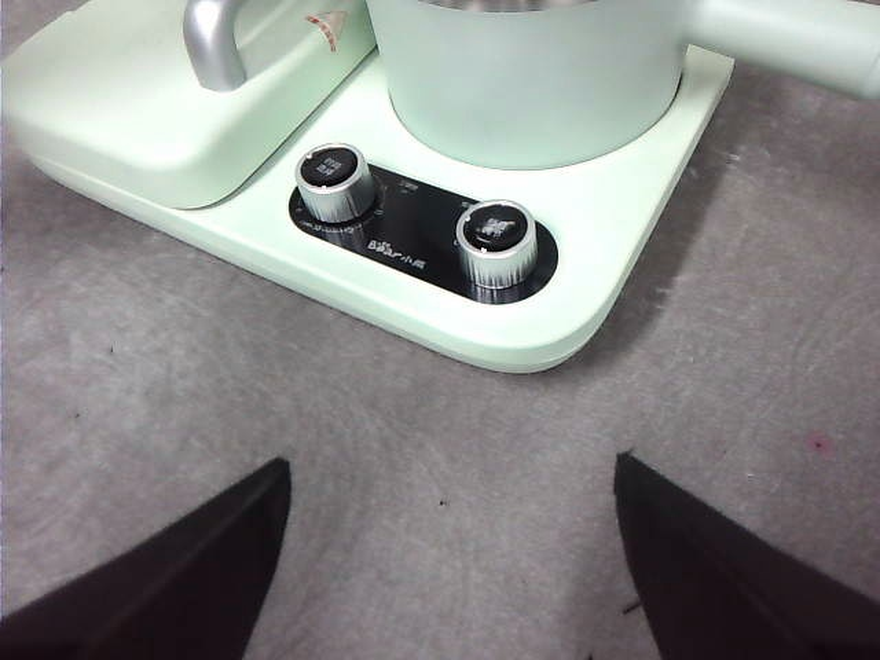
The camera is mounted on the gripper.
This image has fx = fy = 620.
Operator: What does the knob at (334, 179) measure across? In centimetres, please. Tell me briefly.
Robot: The width of the knob at (334, 179) is 3.2 centimetres.
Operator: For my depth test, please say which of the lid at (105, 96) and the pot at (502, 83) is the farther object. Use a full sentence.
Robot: Out of the lid at (105, 96) and the pot at (502, 83), the one further from the camera is the lid.
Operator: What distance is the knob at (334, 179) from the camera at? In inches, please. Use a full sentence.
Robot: Measured from the camera, the knob at (334, 179) is 11.1 inches away.
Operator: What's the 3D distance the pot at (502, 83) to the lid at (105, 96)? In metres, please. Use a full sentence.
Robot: As the crow flies, the pot at (502, 83) to the lid at (105, 96) is 0.201 metres.
